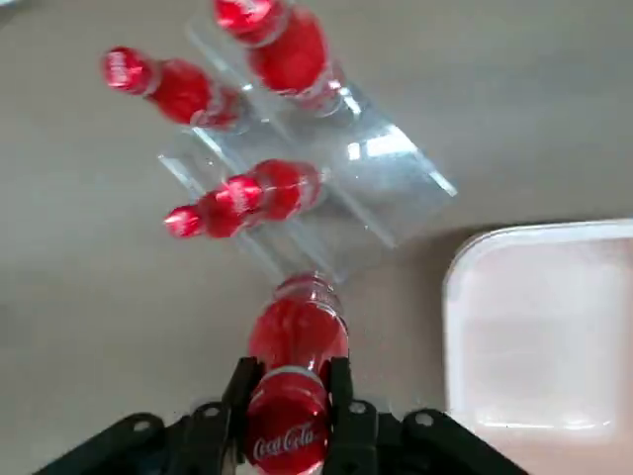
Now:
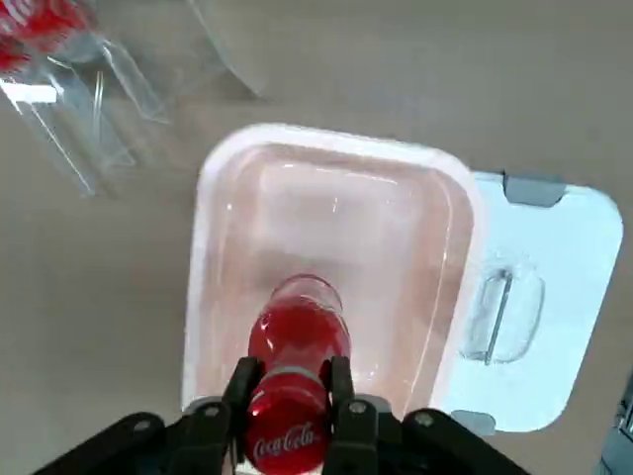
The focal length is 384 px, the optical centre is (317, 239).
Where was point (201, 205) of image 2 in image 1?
[453, 308]
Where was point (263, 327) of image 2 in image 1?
moved
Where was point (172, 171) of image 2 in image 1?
[375, 269]
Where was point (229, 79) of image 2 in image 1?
[413, 181]
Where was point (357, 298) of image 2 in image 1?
[576, 350]
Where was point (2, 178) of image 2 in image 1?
[237, 303]
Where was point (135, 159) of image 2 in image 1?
[342, 266]
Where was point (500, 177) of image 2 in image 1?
out of view
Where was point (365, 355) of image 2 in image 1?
[598, 406]
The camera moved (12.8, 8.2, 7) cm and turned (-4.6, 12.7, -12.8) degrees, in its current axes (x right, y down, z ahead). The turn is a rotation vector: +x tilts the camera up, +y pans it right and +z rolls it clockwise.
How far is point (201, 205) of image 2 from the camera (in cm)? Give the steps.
Same point in image 1: (453, 308)
Lens distortion: small
With the camera's turn undone = (453, 308) rotated by (4.6, -12.7, 12.8) degrees = (348, 292)
Shift in x = 348 - 201 = 147 px
Pixels from centre = 348 - 317 = 31 px
Depth = (focal length × move right - pixels from centre × move ahead) / shift = (384 × 12.8 - 31 × 7) / 147 = (4915.2 - 217) / 147 = 4698.2 / 147 = 32.0 cm
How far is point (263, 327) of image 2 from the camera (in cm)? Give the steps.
Same point in image 1: it moved, so can't triangulate
Depth ≈ 17.3 cm
